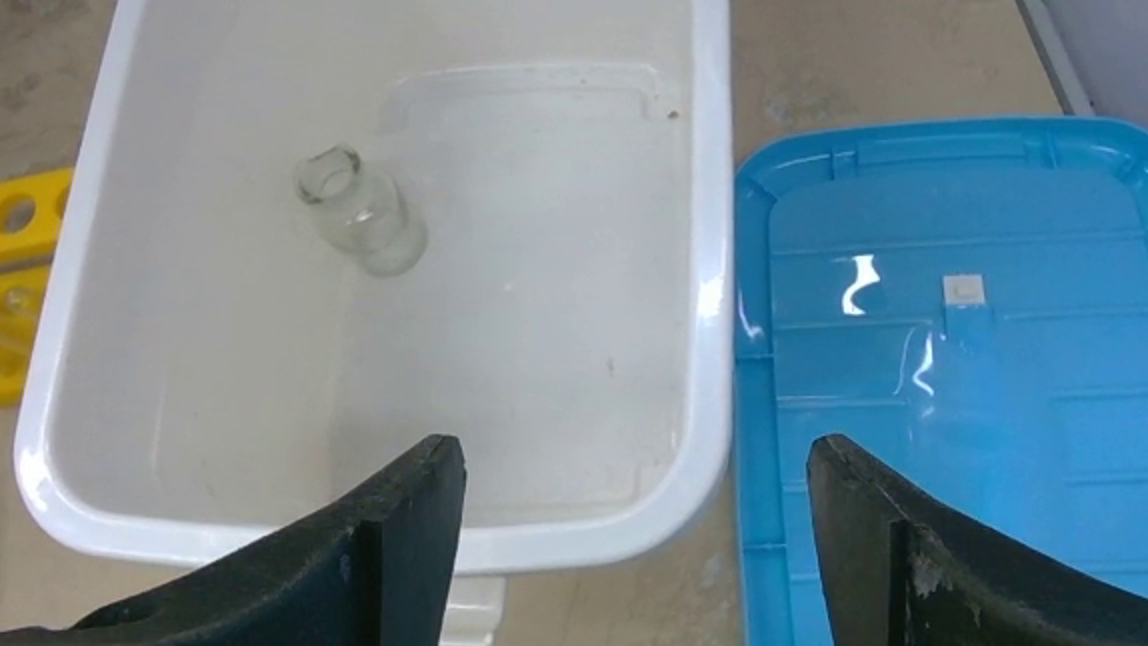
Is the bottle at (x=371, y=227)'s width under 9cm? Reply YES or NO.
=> YES.
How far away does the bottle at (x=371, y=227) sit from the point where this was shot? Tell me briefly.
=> 42.7cm, roughly.
